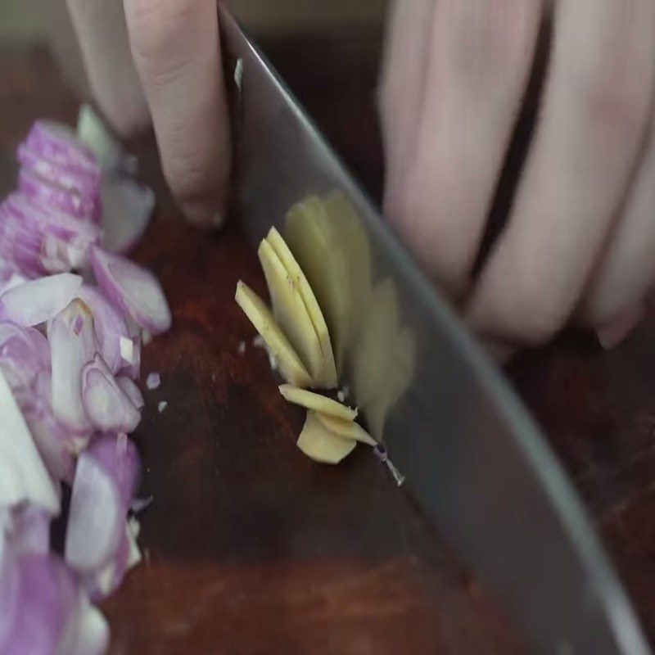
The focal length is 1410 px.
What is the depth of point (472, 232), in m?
0.233
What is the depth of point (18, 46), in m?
0.300
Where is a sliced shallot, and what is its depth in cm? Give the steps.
Location: (70, 362)
Edges: (69, 427), (72, 301)
Apparent size = sqrt((72 - 69)^2 + (427 - 301)^2) = 126 px
Real size ≈ 2.2 cm
Depth = focal length * real size / apparent size = 1410 * 2.2 / 126 = 24.6 cm
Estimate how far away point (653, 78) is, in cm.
21.4
